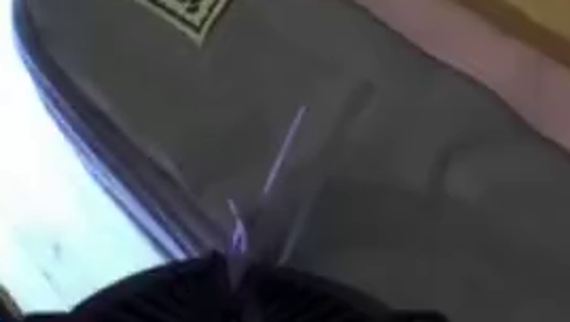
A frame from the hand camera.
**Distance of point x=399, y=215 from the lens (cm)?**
21.4

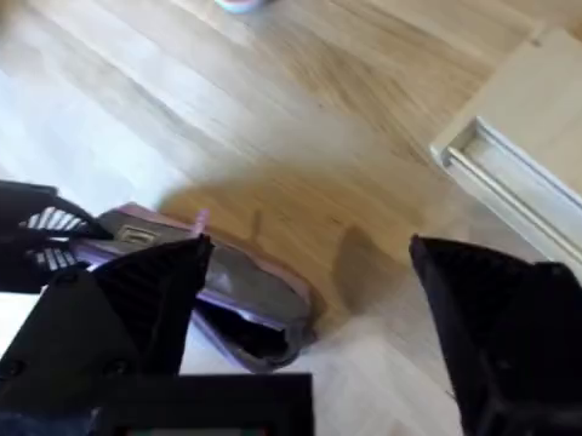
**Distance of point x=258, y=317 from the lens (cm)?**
35.4

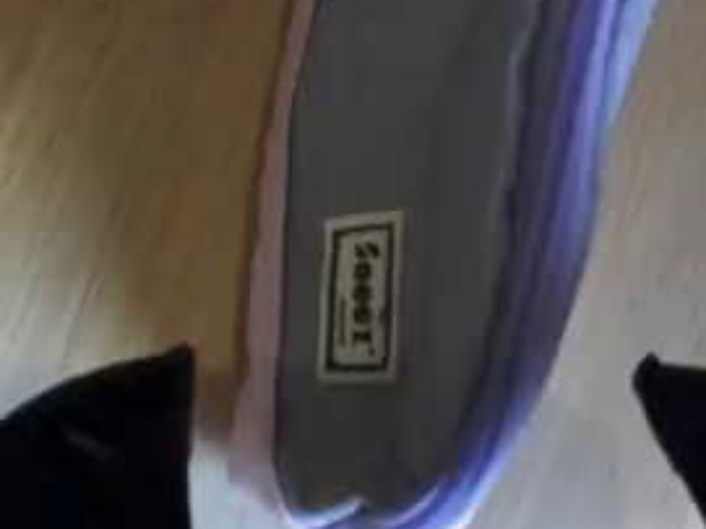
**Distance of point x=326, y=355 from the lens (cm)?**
22.5

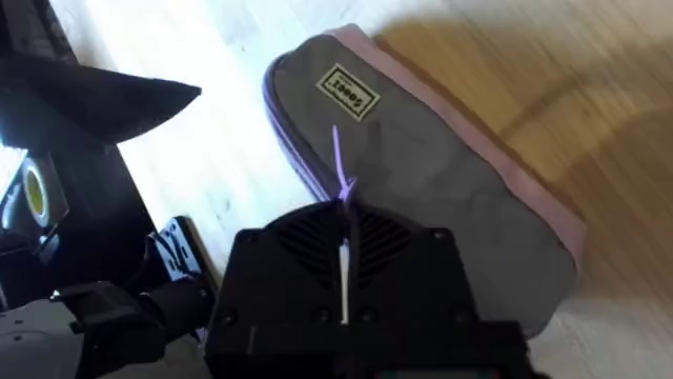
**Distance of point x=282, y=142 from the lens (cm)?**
22.7

